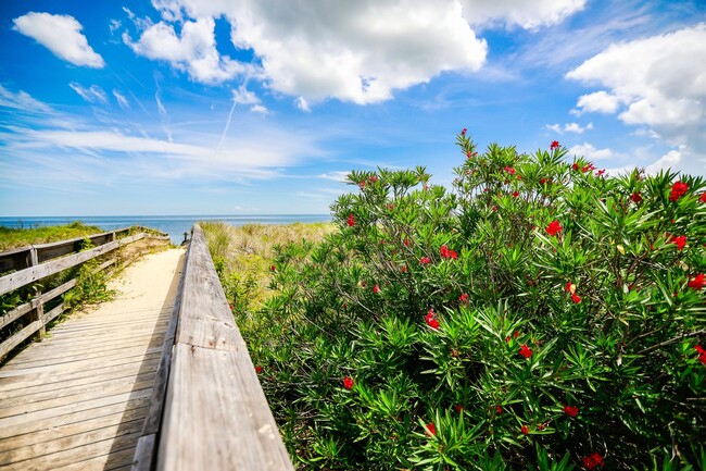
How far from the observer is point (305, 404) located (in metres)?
3.37

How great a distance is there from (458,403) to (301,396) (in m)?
2.04

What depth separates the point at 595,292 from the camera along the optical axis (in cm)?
230

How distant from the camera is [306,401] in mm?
3156

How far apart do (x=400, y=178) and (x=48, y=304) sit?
21.8ft

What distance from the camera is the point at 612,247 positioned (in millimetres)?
2018

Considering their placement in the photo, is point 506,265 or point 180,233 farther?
point 180,233

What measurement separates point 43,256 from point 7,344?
185 cm

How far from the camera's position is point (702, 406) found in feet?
5.20

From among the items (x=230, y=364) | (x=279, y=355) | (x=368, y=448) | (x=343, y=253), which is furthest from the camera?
(x=343, y=253)

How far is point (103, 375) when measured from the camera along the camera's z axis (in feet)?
11.1

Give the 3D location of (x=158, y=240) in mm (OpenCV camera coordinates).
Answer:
(-10387, 289, 15766)

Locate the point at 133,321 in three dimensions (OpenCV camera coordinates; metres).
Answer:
(-3.78, 1.47, 5.09)

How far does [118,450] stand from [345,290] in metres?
2.63

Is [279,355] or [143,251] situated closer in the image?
[279,355]

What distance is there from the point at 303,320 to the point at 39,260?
435cm

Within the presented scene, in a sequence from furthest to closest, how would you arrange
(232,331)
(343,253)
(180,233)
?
(180,233)
(343,253)
(232,331)

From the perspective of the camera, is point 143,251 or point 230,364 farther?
point 143,251

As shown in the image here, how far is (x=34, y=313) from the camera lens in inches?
161

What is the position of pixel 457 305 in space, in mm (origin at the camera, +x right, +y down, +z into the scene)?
(1036, 687, 2926)

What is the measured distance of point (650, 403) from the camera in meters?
1.75

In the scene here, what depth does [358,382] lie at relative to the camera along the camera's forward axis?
2.34 meters

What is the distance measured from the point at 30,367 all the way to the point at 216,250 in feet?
27.9
